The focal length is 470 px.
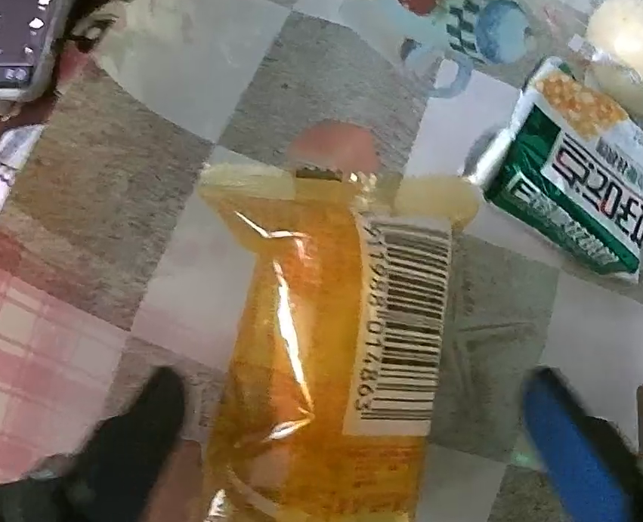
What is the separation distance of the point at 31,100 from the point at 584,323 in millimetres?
224

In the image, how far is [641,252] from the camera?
0.392ft

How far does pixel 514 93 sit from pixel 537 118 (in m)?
0.042

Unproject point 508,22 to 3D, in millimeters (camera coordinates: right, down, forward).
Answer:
(79, -102, 168)

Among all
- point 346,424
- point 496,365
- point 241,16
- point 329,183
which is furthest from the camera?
point 241,16

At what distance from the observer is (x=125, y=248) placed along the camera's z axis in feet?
0.433

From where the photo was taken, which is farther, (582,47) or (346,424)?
(582,47)

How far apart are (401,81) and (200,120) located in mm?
73

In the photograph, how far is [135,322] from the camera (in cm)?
13.1

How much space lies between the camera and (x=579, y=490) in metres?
0.078

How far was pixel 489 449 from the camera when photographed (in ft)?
0.424

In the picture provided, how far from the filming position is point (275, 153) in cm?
15.0

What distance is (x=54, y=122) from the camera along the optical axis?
113 millimetres

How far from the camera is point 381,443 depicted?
88mm

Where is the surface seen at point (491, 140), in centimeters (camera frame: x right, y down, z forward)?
(6.0, -4.3, 15.4)

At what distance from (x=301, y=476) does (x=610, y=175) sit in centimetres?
12.3

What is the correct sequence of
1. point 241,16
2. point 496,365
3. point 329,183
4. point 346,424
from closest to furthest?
1. point 346,424
2. point 329,183
3. point 496,365
4. point 241,16

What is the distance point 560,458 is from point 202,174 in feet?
0.428

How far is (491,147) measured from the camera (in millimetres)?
127

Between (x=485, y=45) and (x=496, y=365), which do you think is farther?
(x=485, y=45)

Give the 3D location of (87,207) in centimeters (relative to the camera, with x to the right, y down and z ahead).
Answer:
(-6.9, -1.5, 12.4)

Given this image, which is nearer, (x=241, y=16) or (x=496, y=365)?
(x=496, y=365)

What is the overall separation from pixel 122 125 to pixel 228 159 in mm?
37
